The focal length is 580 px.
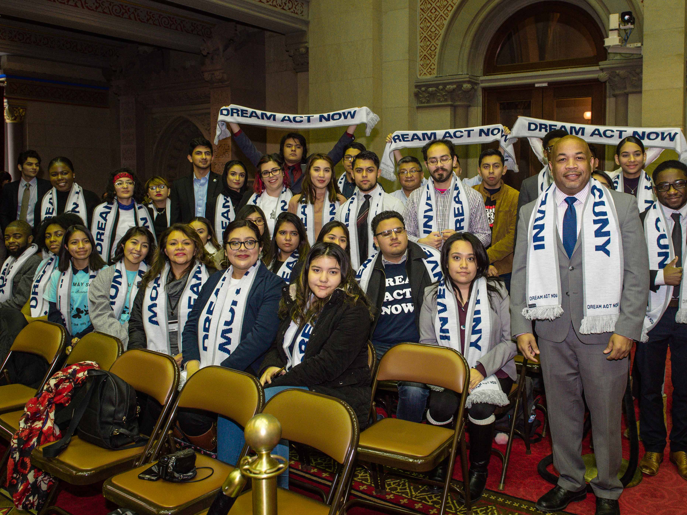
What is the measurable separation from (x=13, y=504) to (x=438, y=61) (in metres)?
6.70

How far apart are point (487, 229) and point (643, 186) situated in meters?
1.09

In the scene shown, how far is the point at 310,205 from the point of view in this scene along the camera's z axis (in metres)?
4.37

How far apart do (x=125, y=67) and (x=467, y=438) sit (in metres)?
10.2

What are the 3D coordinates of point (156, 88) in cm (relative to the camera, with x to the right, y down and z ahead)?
(-344, -312, 1075)

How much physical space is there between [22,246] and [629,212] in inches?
176

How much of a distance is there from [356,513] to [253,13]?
254 inches

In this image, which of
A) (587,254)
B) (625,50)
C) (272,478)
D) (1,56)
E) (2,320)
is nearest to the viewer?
(272,478)

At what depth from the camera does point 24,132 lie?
35.0 ft

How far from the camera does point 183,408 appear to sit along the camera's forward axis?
8.55 feet

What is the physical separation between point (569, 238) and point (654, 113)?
14.3 ft

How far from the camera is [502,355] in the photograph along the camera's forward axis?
9.51 feet

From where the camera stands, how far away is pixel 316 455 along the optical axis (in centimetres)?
338

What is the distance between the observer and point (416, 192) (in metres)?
4.20

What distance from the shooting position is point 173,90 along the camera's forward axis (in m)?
10.5

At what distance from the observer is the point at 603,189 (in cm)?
251

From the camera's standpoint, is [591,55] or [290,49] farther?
[290,49]

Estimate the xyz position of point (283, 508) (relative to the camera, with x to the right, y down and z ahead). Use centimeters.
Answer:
(-20, 85, 196)

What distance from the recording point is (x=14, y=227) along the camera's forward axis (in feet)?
15.6

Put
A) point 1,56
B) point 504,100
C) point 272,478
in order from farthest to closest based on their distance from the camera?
point 1,56, point 504,100, point 272,478

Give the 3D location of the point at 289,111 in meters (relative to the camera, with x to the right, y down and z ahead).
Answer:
(-0.79, -2.16, 8.60)

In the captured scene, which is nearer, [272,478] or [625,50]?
[272,478]
